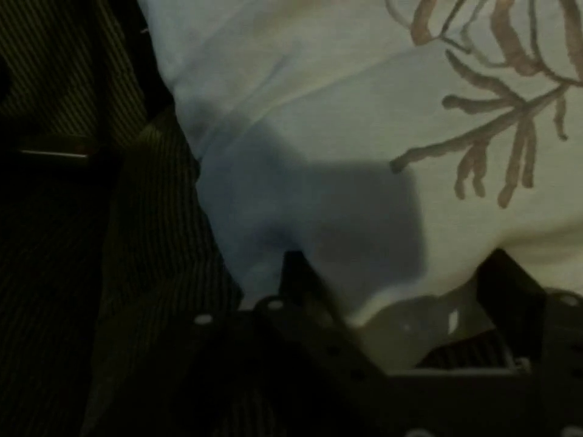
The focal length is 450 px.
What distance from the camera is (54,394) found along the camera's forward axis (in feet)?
0.844

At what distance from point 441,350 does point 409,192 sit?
0.070 metres

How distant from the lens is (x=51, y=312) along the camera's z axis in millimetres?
286

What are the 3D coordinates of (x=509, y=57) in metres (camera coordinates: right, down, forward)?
(0.075, -0.055, 0.150)

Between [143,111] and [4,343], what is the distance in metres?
0.204

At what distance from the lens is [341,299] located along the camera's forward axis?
152 mm

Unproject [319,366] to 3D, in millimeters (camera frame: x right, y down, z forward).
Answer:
(6, 30, 89)

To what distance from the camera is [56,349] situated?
27.3 centimetres

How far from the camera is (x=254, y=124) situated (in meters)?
0.168

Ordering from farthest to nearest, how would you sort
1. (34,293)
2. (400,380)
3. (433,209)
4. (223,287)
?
(34,293)
(223,287)
(433,209)
(400,380)

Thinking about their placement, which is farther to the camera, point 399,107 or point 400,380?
point 399,107

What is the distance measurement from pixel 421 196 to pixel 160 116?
0.251 metres

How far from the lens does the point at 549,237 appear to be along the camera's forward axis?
0.156 meters

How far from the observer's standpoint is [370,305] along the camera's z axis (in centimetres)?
15.2

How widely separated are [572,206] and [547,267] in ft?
0.092

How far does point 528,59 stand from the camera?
0.149 meters

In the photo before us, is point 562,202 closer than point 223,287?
Yes

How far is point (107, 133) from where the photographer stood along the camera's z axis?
0.387 m

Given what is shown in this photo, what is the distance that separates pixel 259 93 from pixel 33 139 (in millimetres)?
259

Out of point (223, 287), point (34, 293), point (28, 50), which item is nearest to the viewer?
point (223, 287)

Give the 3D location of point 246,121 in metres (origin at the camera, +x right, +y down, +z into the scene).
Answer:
(-0.017, -0.038, 0.174)

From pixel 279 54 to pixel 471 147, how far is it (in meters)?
0.082
